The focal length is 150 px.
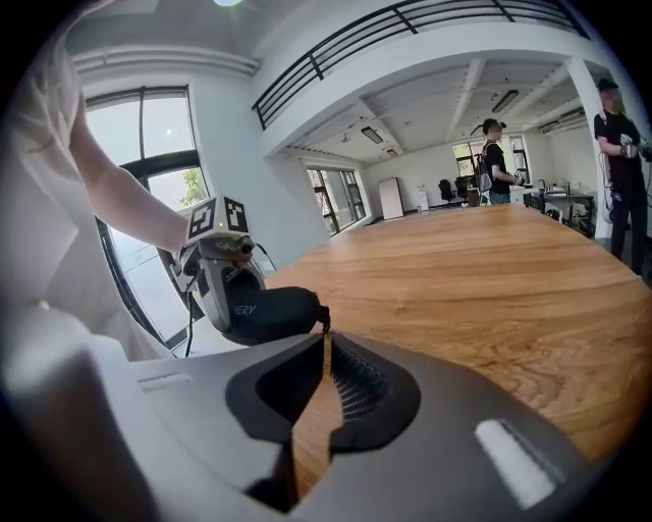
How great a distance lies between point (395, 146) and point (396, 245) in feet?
16.069

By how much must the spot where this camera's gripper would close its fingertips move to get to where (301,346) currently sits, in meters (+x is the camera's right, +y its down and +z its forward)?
(-0.009, 0.000, -0.022)

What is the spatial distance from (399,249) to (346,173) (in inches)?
205.60

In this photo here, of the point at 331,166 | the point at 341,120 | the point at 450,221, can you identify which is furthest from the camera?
the point at 331,166

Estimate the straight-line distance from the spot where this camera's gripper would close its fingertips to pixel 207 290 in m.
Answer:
0.144

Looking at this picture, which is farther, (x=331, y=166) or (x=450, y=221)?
(x=331, y=166)

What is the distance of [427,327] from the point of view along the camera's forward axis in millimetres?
165

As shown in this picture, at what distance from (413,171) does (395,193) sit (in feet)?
3.177

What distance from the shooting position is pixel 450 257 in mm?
285

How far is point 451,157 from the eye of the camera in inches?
140.02

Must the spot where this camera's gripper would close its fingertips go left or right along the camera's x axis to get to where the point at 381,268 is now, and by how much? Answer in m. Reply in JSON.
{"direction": "right", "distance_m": 0.134}

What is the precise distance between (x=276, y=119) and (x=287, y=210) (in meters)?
1.615

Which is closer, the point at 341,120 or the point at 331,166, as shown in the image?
the point at 341,120

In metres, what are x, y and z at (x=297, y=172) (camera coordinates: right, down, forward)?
(-0.647, -1.845, 3.025)

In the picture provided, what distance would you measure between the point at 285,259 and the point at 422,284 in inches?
106.02

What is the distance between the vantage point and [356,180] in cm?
514.4

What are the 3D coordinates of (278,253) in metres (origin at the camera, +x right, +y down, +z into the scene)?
(-0.881, -0.099, 2.668)

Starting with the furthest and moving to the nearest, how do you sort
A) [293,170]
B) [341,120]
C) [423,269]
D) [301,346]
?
1. [293,170]
2. [341,120]
3. [423,269]
4. [301,346]

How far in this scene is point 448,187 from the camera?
3.894 meters

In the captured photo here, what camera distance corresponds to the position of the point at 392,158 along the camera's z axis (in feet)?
15.381

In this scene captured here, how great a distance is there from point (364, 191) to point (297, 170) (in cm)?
297.2

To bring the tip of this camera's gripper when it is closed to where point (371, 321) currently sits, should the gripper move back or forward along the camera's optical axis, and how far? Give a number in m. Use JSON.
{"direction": "forward", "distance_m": 0.106}

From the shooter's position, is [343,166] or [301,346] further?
[343,166]

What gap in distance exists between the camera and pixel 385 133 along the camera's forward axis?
2.848 metres

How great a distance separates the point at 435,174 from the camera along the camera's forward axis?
412.6 centimetres

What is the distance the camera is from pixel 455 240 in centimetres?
34.6

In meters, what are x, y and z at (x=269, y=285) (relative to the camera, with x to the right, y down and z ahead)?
(-0.197, 0.091, 0.495)
